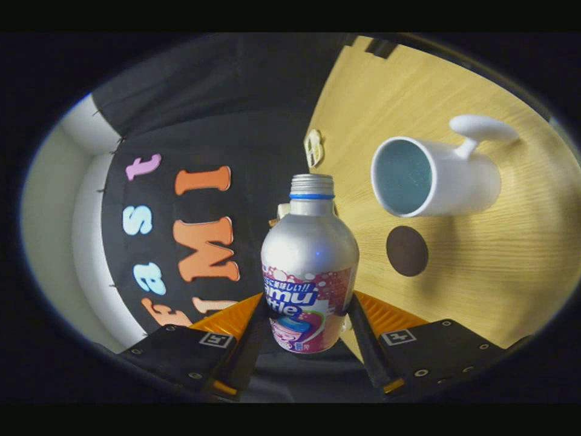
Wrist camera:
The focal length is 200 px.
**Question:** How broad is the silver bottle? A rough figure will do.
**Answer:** 57 millimeters

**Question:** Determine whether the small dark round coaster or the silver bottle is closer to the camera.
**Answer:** the silver bottle

